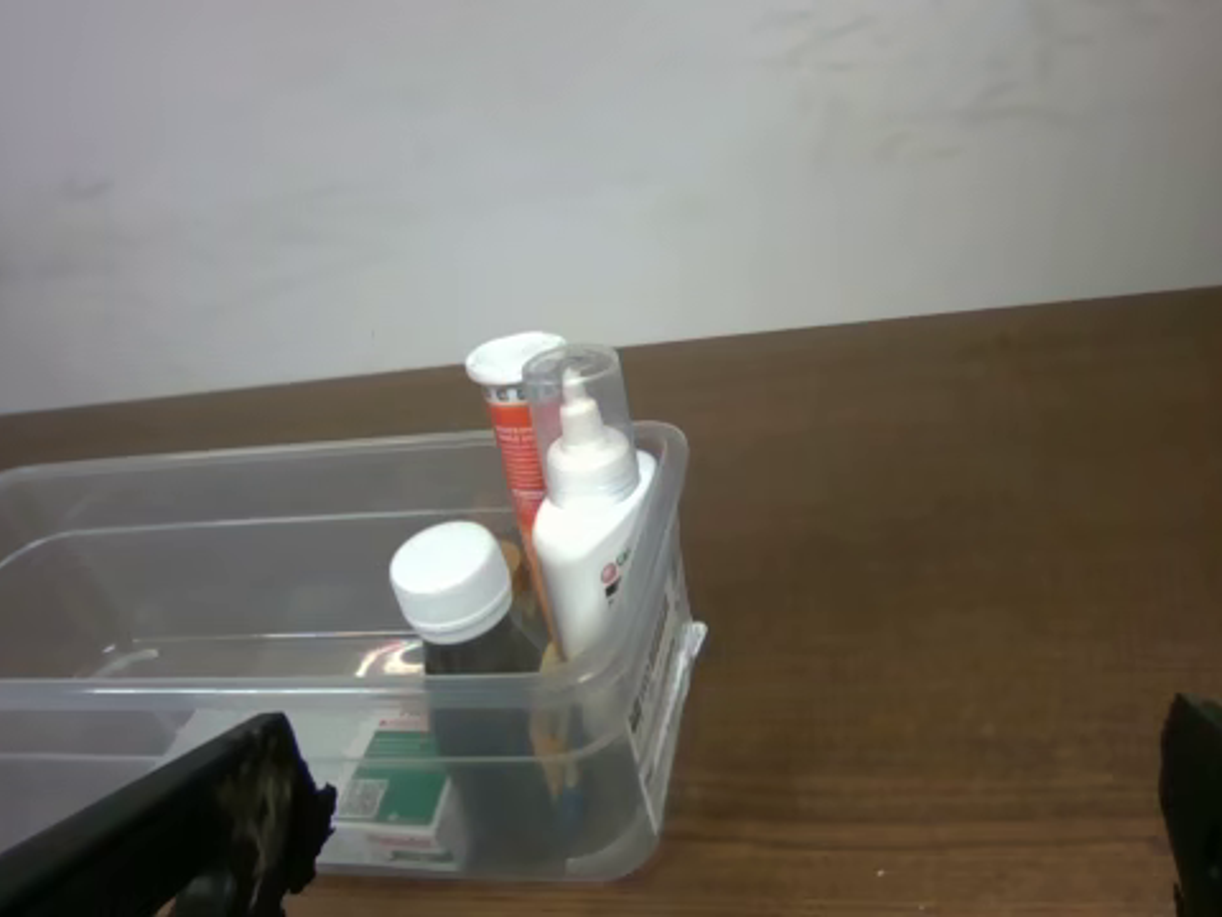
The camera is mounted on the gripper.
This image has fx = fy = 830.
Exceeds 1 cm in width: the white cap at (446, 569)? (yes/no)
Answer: Yes.
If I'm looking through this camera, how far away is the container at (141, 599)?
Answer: 38 cm.
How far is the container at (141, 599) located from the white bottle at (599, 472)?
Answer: 27 cm.
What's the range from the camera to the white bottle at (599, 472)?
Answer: 25 cm.
